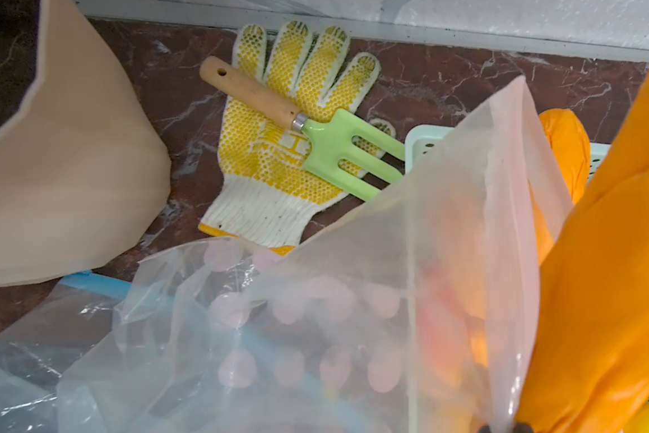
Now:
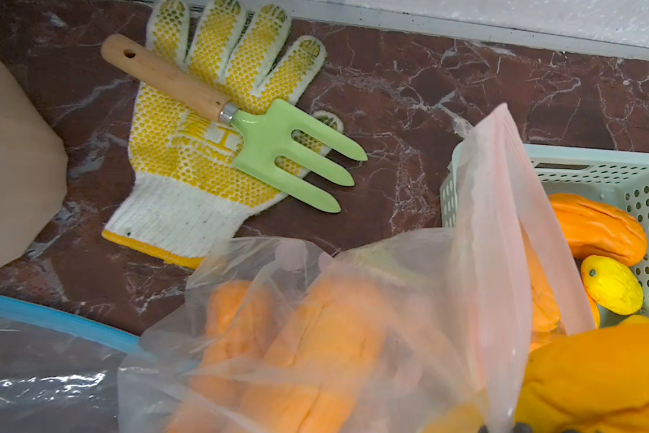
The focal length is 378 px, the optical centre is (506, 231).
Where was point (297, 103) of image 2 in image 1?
[356, 112]
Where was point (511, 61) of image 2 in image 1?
[545, 69]
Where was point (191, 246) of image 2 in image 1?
[270, 238]
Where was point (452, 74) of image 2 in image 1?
[491, 83]
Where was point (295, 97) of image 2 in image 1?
[354, 107]
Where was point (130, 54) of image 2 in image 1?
[222, 73]
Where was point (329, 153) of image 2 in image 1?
[383, 156]
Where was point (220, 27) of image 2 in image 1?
[291, 48]
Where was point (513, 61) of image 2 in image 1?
[546, 69]
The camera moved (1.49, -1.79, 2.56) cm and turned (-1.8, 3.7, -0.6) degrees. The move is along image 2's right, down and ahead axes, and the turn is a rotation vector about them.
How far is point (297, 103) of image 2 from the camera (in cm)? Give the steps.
In image 1: (356, 112)
Lens distortion: small, but non-square pixels can throw off triangulation
Depth by eye ≈ 35.3 cm
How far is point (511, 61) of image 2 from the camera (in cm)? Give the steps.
In image 1: (545, 69)
Lens distortion: small, but non-square pixels can throw off triangulation
Depth by eye ≈ 46.3 cm
